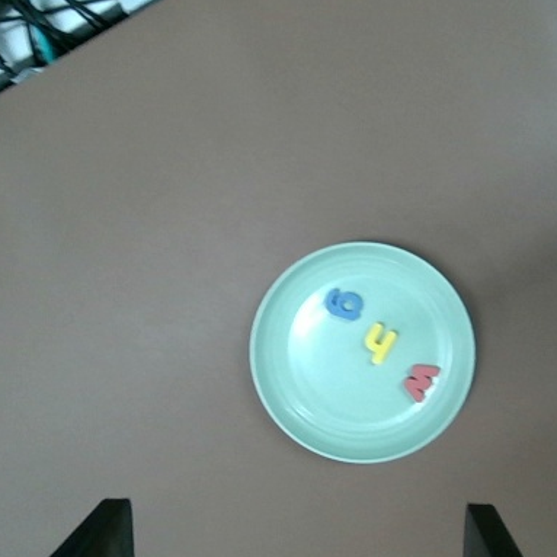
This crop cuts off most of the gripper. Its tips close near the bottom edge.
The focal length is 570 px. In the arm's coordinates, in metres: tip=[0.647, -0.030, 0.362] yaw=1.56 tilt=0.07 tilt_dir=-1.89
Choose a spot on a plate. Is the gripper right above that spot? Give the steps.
Plate: at (362, 333)
Where the gripper would land: (351, 360)
Gap right in the image ≈ 0.011 m
Gap up in the image ≈ 0.024 m
Image right, in the arm's axes = (cos(yaw), sin(yaw)) = (cos(1.56), sin(1.56)) = (0.011, 1.000)
Image up, in the arm's axes = (-sin(yaw), cos(yaw)) = (-1.000, 0.011)
Move = gap right × image right + gap up × image up = 0.011 × (0.011, 1.000) + 0.024 × (-1.000, 0.011) = (-0.024, 0.011) m
Goal = tip + move = (0.647, -0.030) + (-0.024, 0.011) = (0.623, -0.019) m
Distance to move = √((-0.024)² + 0.011²) = 0.026 m
Lined up (within 0.02 m)? 0.026 ≥ 0.02, so no
